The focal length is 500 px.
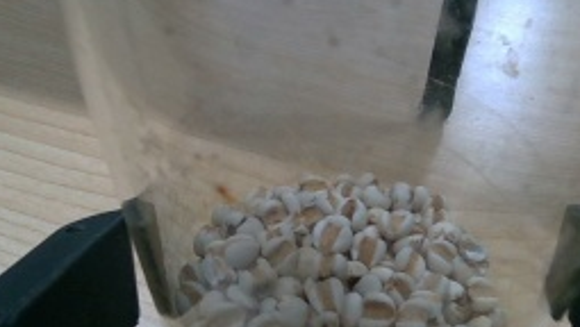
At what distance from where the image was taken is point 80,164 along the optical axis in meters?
0.193

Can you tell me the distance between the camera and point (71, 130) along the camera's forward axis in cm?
21.0

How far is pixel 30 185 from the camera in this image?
18.4cm

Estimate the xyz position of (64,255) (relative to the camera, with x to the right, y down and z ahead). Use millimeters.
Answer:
(-34, 14, 75)

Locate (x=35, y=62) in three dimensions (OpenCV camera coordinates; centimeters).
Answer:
(-12.5, -4.9, 25.1)

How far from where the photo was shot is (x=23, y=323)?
62mm

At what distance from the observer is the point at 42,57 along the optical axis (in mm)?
255

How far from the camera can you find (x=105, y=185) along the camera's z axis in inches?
7.26

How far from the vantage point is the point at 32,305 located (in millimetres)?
64

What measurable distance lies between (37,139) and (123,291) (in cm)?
13.9

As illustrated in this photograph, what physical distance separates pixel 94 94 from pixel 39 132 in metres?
0.033

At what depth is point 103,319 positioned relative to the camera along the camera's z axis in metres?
0.082

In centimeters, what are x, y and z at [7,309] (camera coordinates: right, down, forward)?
(-3.6, 1.9, 6.2)

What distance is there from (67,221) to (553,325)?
0.156 metres

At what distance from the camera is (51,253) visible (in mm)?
77
